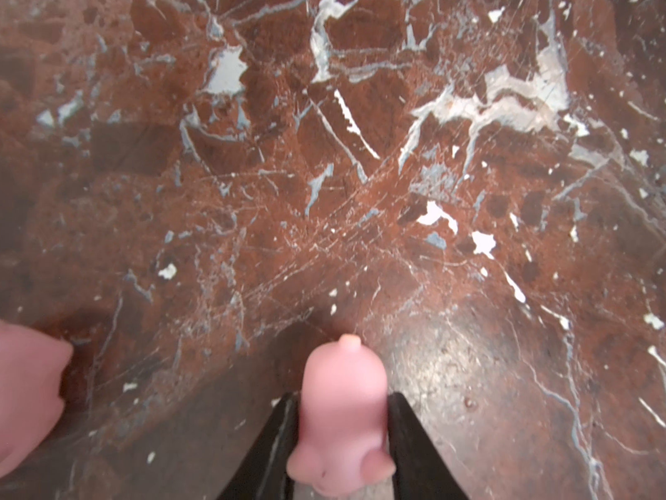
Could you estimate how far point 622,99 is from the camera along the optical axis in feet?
0.395

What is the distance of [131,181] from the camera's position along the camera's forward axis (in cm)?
11.3

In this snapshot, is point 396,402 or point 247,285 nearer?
point 396,402

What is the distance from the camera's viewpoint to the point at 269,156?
115 millimetres

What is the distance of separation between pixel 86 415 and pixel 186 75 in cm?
12.8

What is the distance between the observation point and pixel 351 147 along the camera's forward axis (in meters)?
0.116

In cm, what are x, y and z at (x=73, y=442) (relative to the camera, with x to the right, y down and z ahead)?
(-9.6, 6.6, 10.8)

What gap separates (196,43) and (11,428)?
0.455 feet

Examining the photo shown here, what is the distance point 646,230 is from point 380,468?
0.146 meters

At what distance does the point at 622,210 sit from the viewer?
118 millimetres

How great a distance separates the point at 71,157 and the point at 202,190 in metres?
0.051

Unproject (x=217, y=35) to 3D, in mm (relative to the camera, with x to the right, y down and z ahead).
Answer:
(-48, -83, 117)

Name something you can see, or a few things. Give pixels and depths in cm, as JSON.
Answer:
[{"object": "pink pig", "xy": [341, 424], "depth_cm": 8.5}, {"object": "marble table", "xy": [377, 196], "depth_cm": 11.5}]

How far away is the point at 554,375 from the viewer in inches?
4.47

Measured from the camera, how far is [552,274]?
116mm

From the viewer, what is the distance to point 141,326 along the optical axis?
0.362 feet
